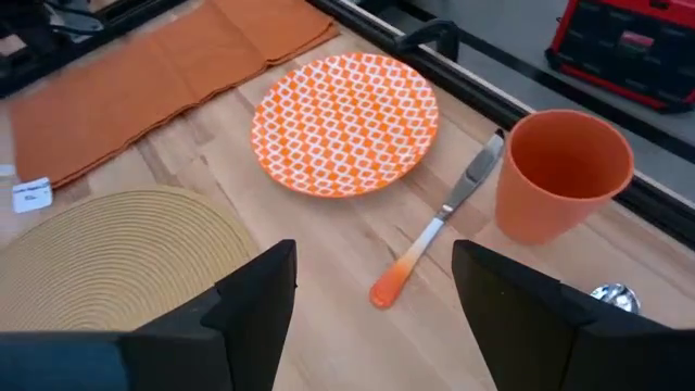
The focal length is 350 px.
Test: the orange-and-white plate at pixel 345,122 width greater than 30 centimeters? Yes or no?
no
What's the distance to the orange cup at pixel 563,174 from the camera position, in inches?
around 11.3 inches
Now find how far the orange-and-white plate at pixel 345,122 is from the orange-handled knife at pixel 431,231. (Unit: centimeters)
around 16.6 centimeters
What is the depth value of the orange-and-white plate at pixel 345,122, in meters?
around 0.412 meters
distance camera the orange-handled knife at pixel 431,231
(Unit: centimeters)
around 33.0 centimeters
